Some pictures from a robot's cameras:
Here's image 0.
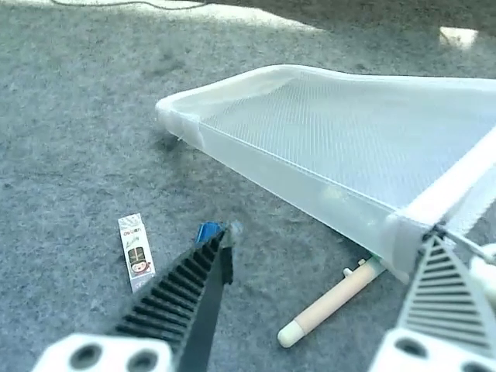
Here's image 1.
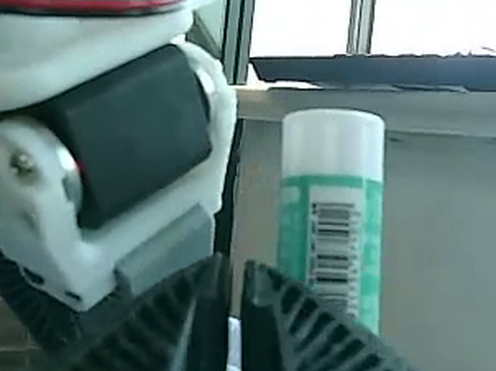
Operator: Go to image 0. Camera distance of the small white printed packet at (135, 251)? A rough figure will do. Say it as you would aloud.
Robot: twenty-two centimetres
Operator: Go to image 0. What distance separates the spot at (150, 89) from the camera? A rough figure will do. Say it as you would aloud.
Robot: thirty centimetres
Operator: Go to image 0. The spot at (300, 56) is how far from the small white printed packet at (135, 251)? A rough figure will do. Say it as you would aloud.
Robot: twenty-three centimetres
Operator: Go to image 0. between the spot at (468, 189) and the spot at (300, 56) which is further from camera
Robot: the spot at (300, 56)
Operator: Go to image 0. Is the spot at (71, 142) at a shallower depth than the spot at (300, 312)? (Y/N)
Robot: N
